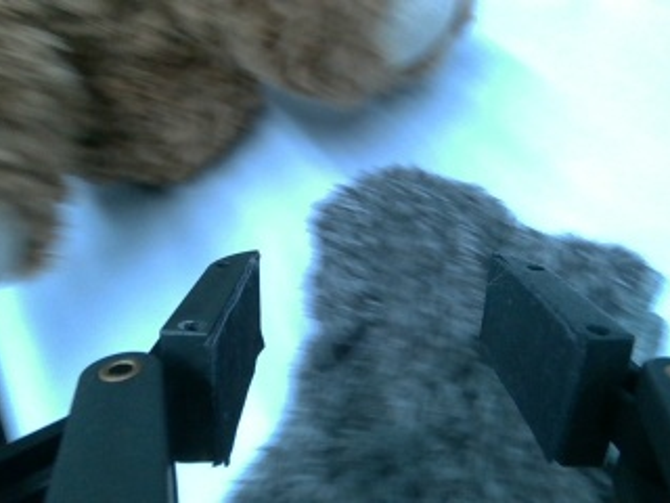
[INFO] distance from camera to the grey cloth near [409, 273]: 15.3 cm.
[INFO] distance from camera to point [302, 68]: 17.3 cm.
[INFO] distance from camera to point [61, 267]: 19.1 cm.
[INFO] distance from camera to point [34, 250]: 15.5 cm.
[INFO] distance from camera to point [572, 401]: 7.0 cm.
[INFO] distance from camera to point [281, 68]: 17.2 cm.
